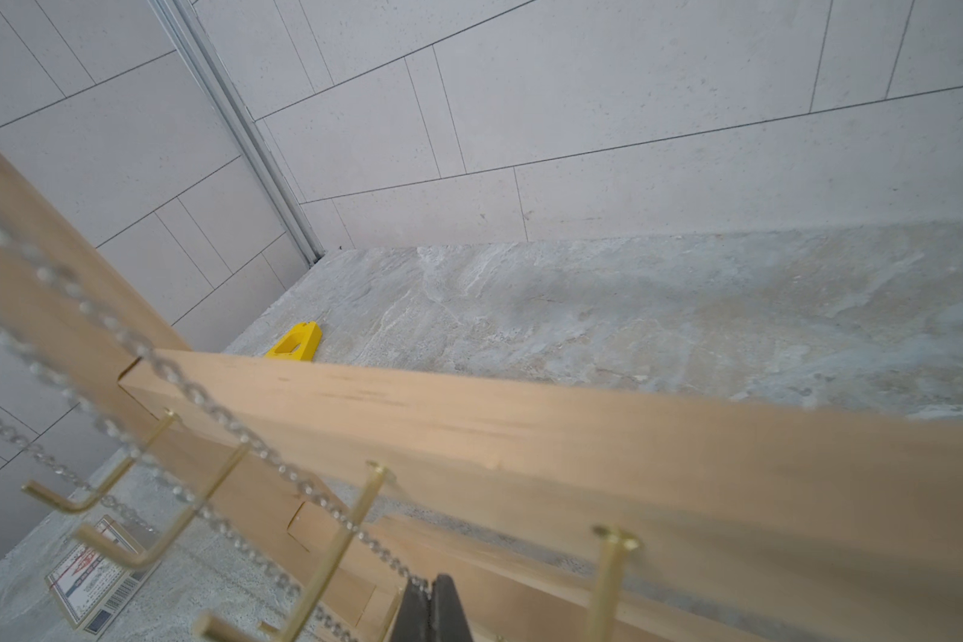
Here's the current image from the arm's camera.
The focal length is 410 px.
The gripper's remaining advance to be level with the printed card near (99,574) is 156mm.
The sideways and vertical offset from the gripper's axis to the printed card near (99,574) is 265mm to the left and 199mm down.
